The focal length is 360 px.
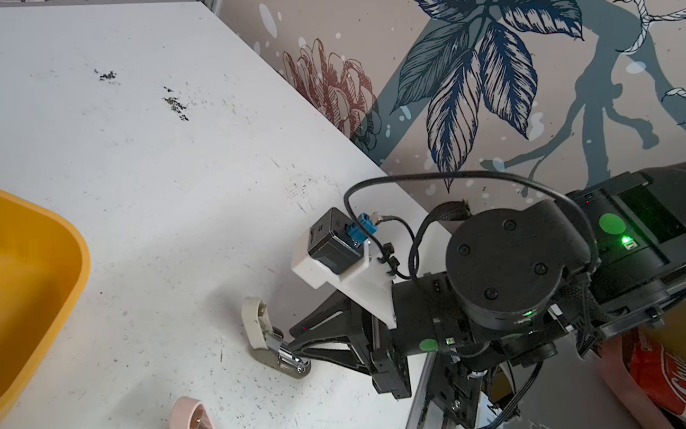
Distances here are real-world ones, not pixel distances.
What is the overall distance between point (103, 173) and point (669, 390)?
93.9 centimetres

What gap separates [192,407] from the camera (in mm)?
229

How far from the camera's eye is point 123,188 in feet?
1.246

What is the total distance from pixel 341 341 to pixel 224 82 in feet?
1.613

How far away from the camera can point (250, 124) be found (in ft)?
1.911

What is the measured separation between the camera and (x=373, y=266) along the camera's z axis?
26.0 centimetres

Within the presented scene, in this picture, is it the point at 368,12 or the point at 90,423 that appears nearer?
the point at 90,423

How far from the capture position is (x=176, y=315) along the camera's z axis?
32.8cm

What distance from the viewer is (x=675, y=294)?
24.8cm

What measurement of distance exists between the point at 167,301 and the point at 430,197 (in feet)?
1.932

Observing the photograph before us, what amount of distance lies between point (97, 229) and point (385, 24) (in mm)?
571

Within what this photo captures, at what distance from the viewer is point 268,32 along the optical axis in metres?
0.781

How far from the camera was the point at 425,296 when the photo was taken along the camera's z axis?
280 millimetres

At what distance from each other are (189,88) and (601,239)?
546 millimetres

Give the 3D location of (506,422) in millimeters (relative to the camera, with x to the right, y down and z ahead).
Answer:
(219, 266, 491)

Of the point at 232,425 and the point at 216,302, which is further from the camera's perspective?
the point at 216,302

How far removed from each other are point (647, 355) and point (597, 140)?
40.7 centimetres

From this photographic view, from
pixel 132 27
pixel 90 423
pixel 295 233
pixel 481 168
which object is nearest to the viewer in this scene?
pixel 90 423

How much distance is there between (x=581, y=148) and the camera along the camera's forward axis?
64.0cm

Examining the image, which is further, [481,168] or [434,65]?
[481,168]

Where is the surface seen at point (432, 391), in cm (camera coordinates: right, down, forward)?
(10.9, 20.6, 44.4)

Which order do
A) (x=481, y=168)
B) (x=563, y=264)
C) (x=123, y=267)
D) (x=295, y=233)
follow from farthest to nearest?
(x=481, y=168) → (x=295, y=233) → (x=123, y=267) → (x=563, y=264)

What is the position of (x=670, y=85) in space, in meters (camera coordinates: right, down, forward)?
(0.453, -0.165, 0.565)
